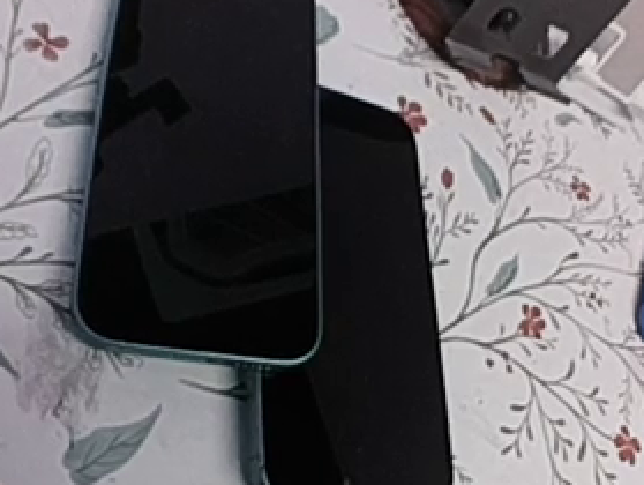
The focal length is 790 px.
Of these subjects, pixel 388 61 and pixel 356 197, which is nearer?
pixel 356 197

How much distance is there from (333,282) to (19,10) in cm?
13.2

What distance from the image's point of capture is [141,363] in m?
0.210

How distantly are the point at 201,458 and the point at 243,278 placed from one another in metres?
0.052

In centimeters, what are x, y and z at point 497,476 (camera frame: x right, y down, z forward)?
(6.2, 8.3, 26.6)

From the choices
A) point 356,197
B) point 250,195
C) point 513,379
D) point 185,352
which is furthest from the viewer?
point 513,379

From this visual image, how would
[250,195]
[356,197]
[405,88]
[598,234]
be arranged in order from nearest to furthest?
[250,195] → [356,197] → [405,88] → [598,234]

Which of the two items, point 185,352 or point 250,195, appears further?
point 250,195

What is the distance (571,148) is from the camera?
0.370 meters

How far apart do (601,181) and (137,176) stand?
24.7 centimetres

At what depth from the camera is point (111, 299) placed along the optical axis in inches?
7.93

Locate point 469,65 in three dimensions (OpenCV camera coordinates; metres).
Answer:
(0.063, -0.077, 0.330)

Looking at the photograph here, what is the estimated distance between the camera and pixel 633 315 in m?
0.349

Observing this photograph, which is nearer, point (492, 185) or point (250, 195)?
point (250, 195)

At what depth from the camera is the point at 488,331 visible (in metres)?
0.290

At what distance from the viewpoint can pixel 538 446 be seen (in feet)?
0.931

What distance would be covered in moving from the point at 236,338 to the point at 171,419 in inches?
1.13

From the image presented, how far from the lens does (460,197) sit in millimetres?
309

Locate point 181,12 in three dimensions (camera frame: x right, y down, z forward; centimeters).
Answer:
(-4.6, -7.6, 24.9)

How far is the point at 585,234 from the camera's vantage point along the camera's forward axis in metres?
0.349

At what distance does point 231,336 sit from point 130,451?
4.2 centimetres

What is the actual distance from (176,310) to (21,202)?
0.053 meters

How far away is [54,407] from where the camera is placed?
0.192 meters
